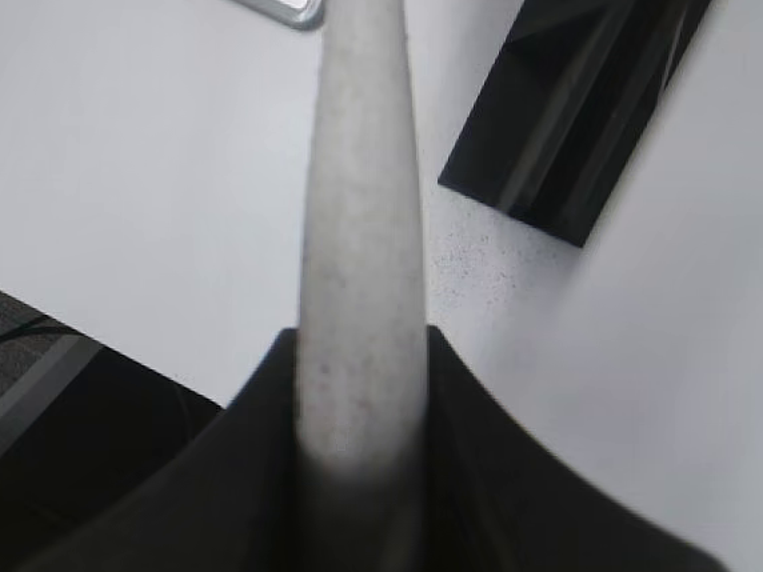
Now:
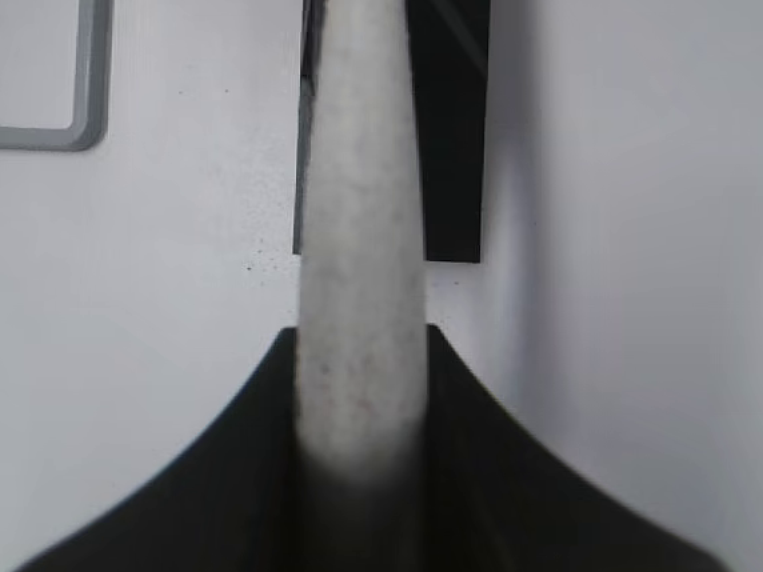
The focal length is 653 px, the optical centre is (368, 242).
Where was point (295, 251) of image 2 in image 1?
[439, 180]
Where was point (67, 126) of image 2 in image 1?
[296, 3]
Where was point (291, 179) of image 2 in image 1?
[459, 120]
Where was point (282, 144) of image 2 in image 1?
[463, 89]
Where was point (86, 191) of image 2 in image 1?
[290, 63]
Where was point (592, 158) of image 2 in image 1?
[711, 202]
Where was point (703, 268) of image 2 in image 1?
[756, 322]
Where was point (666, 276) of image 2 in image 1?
[724, 317]
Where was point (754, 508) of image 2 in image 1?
[707, 510]
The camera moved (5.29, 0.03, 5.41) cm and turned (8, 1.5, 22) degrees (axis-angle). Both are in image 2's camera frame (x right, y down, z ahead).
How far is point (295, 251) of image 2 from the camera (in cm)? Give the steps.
Match in image 1: (439, 180)
Lens distortion: small
Corrected for the turn = (439, 180) rotated by (-8, -1.5, -22) degrees = (411, 251)
Disparity in x = 411 - 295 = 116 px
Pixels from centre = 411 - 368 = 43 px
Depth = (focal length × move right - pixels from centre × move ahead) / disparity = (653 × 5.29 - 43 × 5.41) / 116 = (3454.37 - 232.63) / 116 = 3221.74 / 116 = 27.8 cm
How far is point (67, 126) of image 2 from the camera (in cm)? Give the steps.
Match in image 1: (296, 3)
Lens distortion: small
Corrected for the turn = (296, 3) rotated by (-8, -1.5, -22) degrees = (217, 144)
Disparity in x = 217 - 67 = 150 px
Pixels from centre = 217 - 368 = -151 px
Depth = (focal length × move right - pixels from centre × move ahead) / disparity = (653 × 5.29 - (-151) × 5.41) / 150 = (3454.37 - (-816.91)) / 150 = 4271.28 / 150 = 28.5 cm
